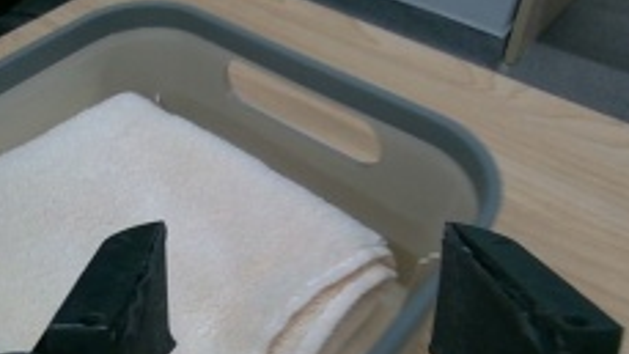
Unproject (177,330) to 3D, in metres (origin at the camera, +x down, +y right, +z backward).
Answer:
(0.051, -0.046, -0.192)

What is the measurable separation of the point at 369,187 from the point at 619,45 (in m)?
1.462

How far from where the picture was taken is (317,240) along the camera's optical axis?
21.0cm

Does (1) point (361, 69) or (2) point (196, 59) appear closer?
(2) point (196, 59)

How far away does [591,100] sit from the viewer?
1351 millimetres

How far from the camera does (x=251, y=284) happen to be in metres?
0.202

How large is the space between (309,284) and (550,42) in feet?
4.787

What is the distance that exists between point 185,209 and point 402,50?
0.235 m

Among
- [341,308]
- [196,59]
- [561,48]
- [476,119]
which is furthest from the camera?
[561,48]

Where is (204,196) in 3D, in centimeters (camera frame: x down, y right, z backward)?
(0.7, -4.2, -22.5)

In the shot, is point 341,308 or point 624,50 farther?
point 624,50

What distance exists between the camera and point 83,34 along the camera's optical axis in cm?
25.9

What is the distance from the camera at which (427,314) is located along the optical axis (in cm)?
15.8

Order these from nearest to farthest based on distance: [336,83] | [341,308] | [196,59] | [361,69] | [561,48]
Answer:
1. [341,308]
2. [336,83]
3. [196,59]
4. [361,69]
5. [561,48]

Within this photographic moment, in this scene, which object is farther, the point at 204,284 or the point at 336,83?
the point at 336,83

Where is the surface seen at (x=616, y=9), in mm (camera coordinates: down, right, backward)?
(-414, 748, -1618)

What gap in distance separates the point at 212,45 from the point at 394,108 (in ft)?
0.302

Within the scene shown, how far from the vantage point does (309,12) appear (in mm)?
444

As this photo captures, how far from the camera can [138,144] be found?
0.782ft

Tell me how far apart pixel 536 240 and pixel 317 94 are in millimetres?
133

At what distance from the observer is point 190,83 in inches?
11.23

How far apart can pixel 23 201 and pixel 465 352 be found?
178 mm

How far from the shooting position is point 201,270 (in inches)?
8.12
